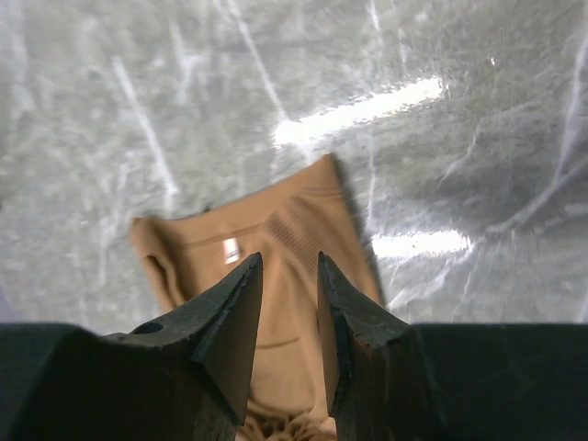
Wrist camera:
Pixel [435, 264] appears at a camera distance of 7 inches.
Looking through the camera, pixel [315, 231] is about 8 inches away.
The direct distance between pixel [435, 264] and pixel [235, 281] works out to 4 inches.
